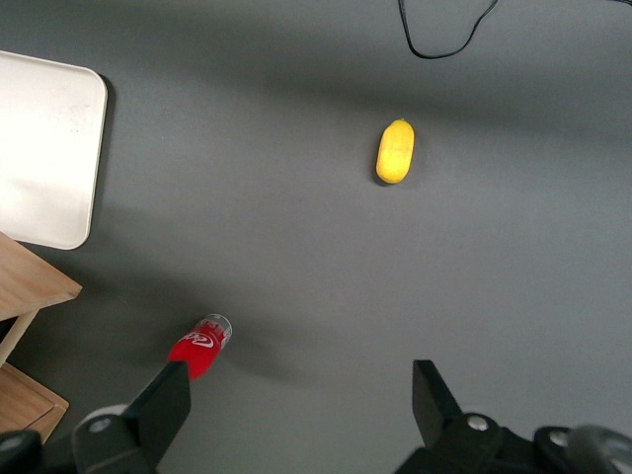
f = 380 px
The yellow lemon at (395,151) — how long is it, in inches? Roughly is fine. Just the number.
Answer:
4
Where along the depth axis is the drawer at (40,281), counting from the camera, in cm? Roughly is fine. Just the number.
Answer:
41
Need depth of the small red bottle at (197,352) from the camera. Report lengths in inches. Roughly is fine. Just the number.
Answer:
18
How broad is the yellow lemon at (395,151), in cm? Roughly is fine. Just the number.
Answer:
5
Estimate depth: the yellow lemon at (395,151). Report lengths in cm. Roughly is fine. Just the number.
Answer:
51
